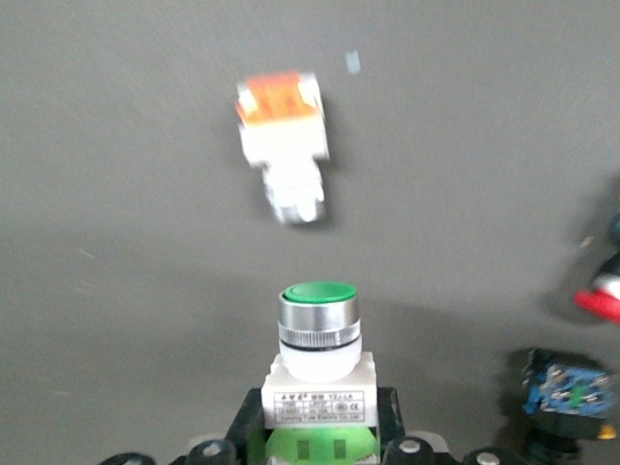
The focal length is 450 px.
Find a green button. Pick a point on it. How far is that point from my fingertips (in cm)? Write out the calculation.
Where the fingertips would meet: at (323, 433), depth ≈ 16.4 cm
Green button: at (308, 293), depth ≈ 15.4 cm
Forward = object depth - fingertip depth = 15.4 - 16.4 = -1.0 cm
Right of the fingertips ≈ -0.5 cm
Down from the fingertips ≈ -5.2 cm
Distance = √(forward² + right² + down²) = √((-1.0)² + (-0.5)² + (-5.2)²) = 5.3 cm
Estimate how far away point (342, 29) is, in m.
0.223
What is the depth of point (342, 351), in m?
0.146
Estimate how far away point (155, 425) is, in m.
0.266
